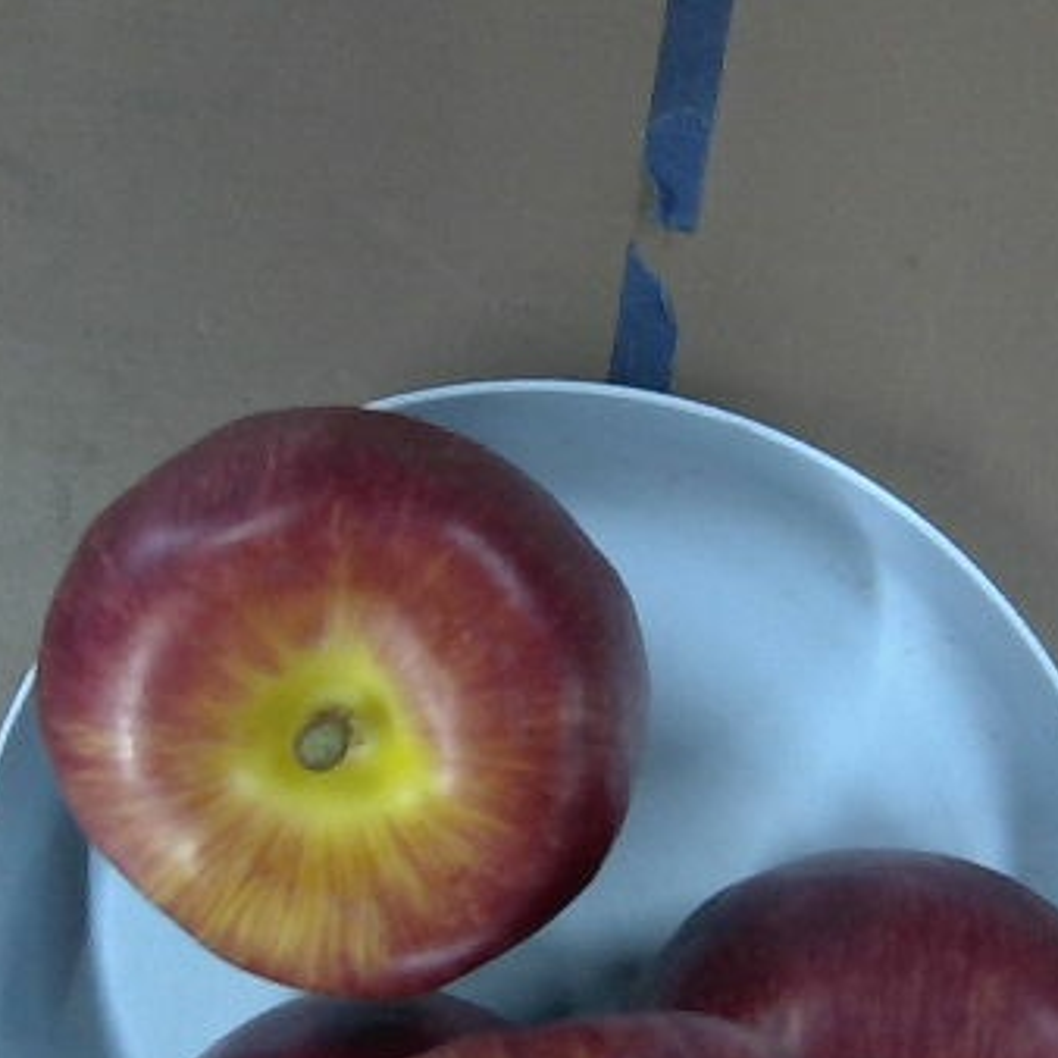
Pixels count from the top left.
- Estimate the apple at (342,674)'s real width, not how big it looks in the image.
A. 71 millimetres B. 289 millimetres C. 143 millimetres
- A. 71 millimetres
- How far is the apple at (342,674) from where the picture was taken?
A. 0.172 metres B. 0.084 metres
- A. 0.172 metres
